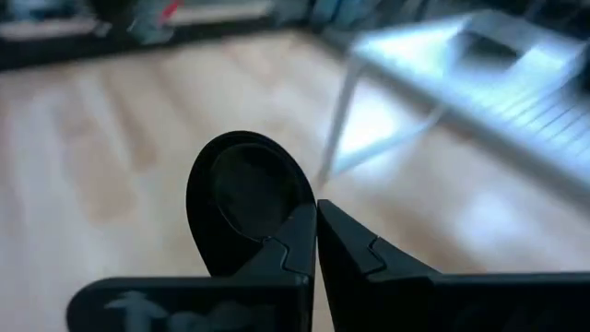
In this image, the depth of the teardrop plate seen at (x=246, y=199) is roughly 12.6 cm.
Of point (x=174, y=149) and point (x=201, y=32), the shallower in depth is point (x=174, y=149).
Point (x=383, y=116) is farther from the camera than point (x=445, y=262) by 16.9 cm.
Along the optical axis, point (x=130, y=136) is offset behind point (x=232, y=181) by 22.4 cm.
As the crow flies, the teardrop plate seen at (x=246, y=199) to point (x=383, y=116) is 36.8 cm.
